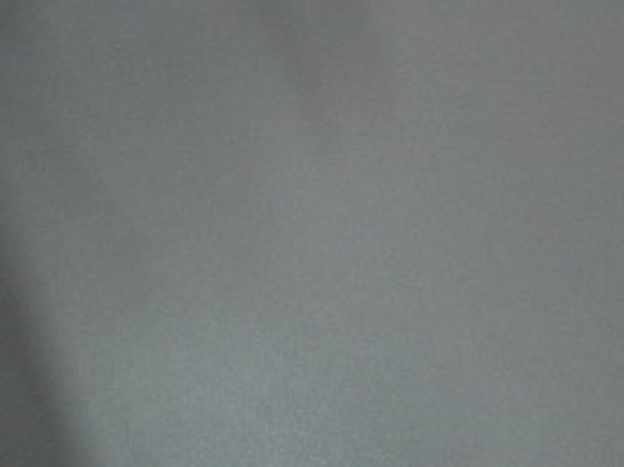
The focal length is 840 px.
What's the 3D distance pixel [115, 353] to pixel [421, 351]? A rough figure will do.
0.14m.
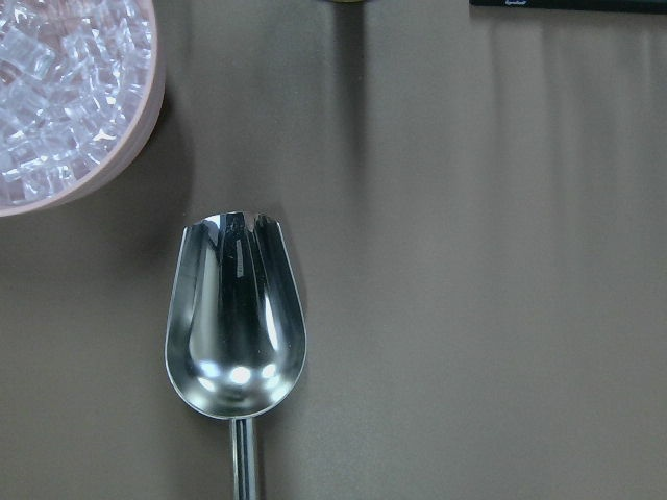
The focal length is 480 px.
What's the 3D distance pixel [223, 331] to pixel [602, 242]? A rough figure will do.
0.30m.
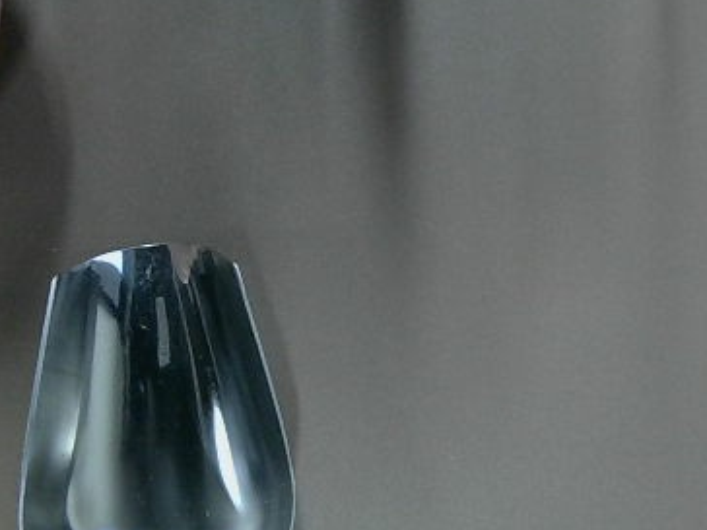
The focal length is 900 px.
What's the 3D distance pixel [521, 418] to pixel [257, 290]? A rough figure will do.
0.12m.
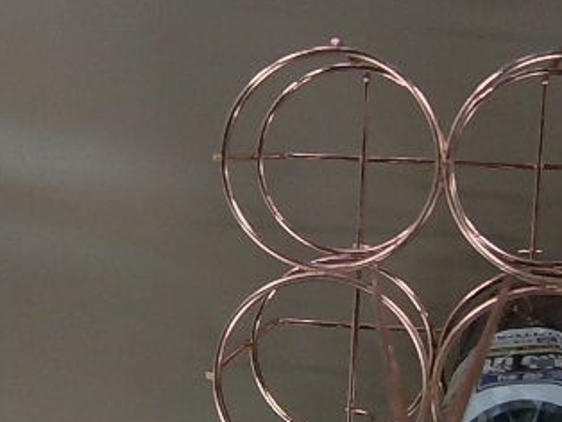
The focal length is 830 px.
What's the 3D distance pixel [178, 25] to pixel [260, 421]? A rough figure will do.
0.26m.
